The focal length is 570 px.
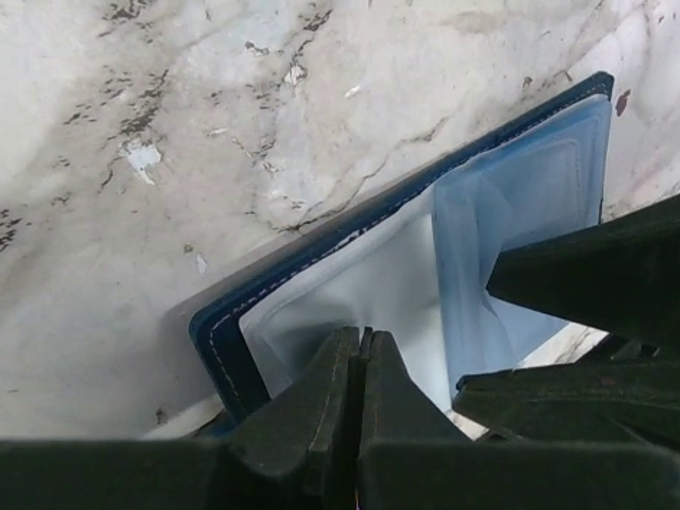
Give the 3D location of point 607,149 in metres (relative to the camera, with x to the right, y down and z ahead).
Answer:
(0.097, -0.038, 0.199)

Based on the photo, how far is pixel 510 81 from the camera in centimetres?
16.0

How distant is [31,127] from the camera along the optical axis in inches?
3.80

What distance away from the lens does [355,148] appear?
13.7 centimetres

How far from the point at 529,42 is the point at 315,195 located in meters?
0.077

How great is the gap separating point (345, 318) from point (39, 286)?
0.242 ft

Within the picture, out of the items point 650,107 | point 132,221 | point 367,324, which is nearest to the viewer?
point 132,221

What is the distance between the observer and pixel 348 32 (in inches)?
4.82

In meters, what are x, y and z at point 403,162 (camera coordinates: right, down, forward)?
(0.017, -0.024, 0.149)

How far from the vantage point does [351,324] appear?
156 millimetres

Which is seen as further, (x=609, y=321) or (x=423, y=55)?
(x=609, y=321)

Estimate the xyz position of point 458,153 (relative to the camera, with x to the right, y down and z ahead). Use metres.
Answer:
(0.034, -0.029, 0.159)

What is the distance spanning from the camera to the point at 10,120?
0.310 ft

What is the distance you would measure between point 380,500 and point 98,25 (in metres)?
0.092

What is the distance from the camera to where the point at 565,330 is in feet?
0.846

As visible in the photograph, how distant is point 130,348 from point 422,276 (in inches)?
3.21

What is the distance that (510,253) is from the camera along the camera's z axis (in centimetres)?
17.4

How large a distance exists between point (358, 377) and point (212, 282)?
0.129 feet

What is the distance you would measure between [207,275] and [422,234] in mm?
62

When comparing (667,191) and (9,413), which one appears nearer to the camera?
(9,413)

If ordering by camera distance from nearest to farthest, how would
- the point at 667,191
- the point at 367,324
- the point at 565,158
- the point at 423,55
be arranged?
1. the point at 423,55
2. the point at 367,324
3. the point at 565,158
4. the point at 667,191

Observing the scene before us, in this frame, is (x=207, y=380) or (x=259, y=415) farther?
(x=207, y=380)

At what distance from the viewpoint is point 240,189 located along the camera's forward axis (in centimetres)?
12.4
